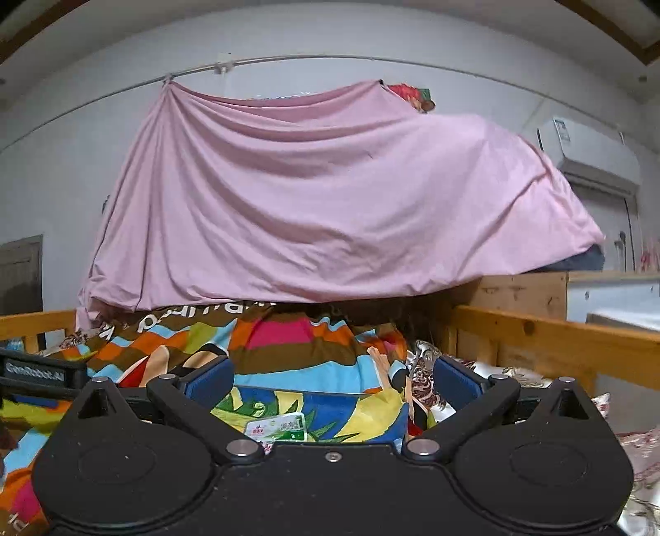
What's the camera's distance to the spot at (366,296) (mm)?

719 millimetres

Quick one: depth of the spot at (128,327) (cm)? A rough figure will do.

68 centimetres

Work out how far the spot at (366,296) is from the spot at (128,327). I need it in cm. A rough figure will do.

63 centimetres

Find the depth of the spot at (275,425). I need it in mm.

418 millimetres

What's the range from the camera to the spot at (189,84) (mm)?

1095 millimetres

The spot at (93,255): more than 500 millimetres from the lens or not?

yep

